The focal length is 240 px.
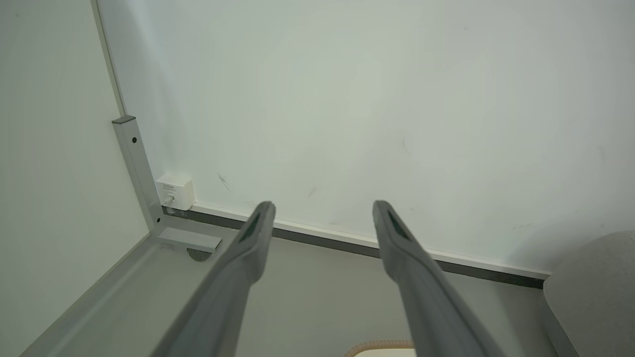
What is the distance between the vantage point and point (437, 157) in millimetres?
571

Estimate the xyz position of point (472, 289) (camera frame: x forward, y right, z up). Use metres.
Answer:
(0.699, 0.456, -0.296)

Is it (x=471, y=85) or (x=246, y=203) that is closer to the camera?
(x=471, y=85)

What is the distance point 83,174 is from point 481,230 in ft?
3.058

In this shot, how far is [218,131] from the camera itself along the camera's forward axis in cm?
63.1

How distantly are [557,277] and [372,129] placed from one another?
567 mm

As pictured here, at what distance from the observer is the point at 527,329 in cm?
60.5

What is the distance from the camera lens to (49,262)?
403mm

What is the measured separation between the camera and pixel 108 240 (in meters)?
0.518

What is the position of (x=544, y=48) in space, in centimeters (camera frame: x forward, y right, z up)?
(42.9, 42.6, 26.5)

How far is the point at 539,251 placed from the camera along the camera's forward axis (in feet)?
2.161

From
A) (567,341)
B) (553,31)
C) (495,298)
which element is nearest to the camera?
(553,31)

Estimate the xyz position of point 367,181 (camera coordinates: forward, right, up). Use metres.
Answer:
(0.633, 0.129, 0.020)

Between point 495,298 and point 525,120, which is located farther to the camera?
point 495,298

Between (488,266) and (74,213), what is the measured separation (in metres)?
1.015

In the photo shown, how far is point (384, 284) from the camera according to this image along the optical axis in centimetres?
68.3

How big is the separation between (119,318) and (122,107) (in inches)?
18.40

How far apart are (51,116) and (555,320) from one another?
3.563 ft

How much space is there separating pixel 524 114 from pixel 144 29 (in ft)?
2.819

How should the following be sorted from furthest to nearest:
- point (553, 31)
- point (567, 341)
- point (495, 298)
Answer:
1. point (495, 298)
2. point (567, 341)
3. point (553, 31)

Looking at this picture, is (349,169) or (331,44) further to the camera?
(349,169)

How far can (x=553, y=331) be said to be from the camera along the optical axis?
1.740 ft

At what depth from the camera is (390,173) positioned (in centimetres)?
61.2
